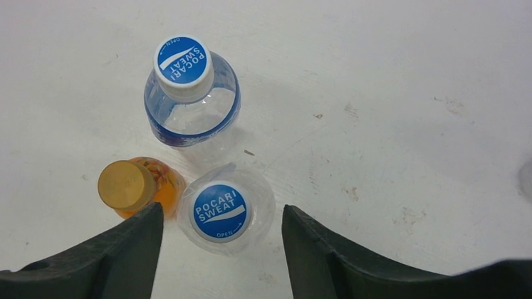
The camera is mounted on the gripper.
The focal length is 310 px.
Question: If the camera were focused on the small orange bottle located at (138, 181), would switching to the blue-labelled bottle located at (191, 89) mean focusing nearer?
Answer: yes

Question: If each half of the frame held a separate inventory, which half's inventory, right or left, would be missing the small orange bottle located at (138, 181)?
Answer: right

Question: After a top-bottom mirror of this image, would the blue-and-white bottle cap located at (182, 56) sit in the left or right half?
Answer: left

